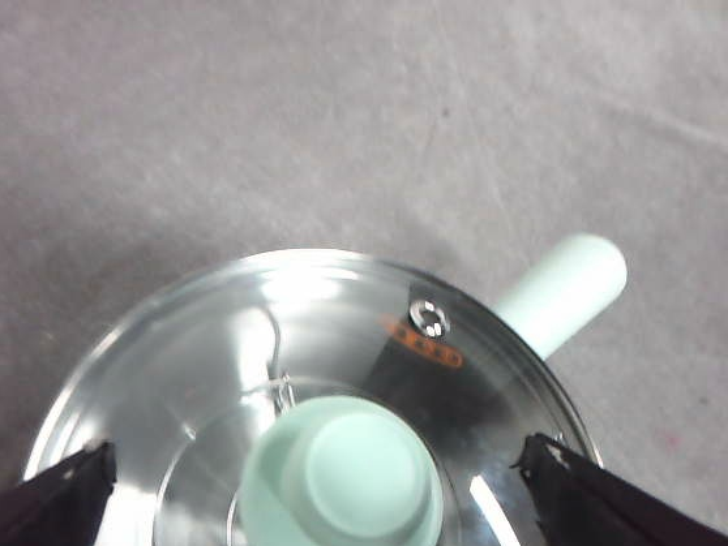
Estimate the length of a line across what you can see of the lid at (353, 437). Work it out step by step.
True size ≈ 15.6 cm
Edges: (38, 437), (587, 437)
Size in the image = 587 − 38 = 549 px
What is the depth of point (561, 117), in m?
0.443
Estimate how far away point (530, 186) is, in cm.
41.0
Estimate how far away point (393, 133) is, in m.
0.413
